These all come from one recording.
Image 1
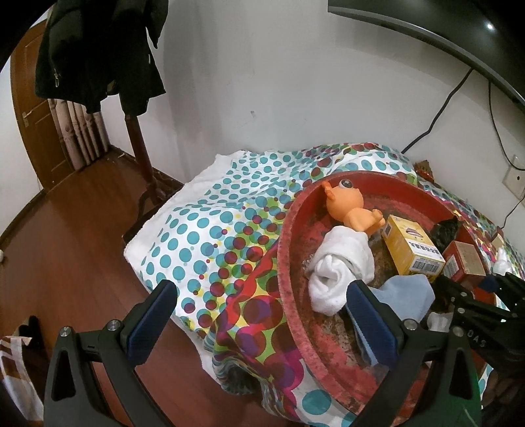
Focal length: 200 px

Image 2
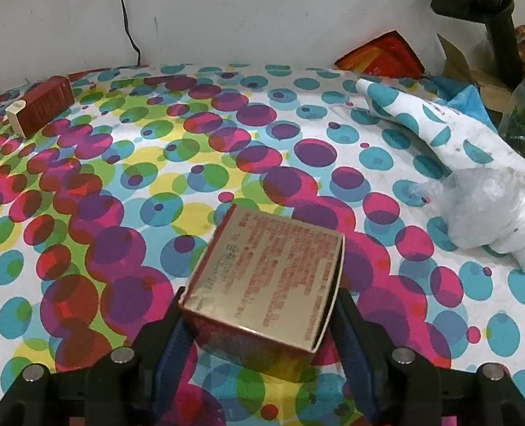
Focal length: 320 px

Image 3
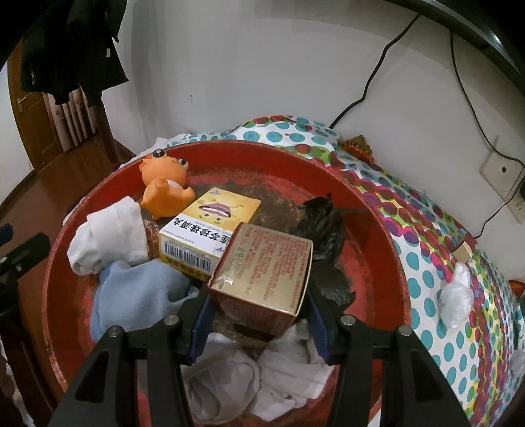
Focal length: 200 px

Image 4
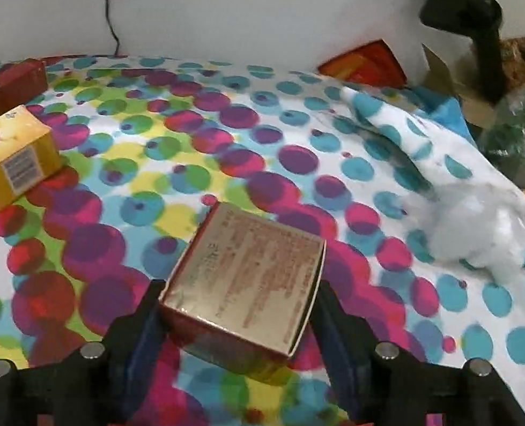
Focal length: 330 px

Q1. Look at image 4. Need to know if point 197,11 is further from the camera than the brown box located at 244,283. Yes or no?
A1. yes

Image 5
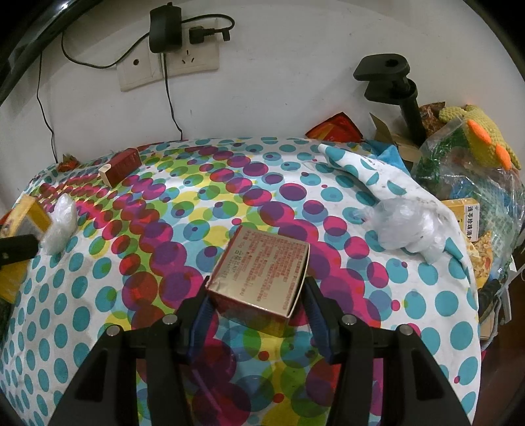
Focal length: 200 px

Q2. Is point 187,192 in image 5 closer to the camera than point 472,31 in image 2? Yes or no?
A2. yes

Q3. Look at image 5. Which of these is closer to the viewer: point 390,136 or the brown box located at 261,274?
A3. brown box located at 261,274

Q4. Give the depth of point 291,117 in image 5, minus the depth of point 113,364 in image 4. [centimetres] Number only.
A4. 20.6

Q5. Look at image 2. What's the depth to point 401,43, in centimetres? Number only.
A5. 25.5

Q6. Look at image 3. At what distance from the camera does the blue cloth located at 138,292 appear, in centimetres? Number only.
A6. 10.4

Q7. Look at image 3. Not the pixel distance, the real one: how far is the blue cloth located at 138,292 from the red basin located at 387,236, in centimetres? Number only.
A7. 20.6

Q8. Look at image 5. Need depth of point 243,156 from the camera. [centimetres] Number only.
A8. 25.6

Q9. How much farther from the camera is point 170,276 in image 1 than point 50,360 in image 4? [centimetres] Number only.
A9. 21.7

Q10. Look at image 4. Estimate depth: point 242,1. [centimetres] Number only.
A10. 25.4

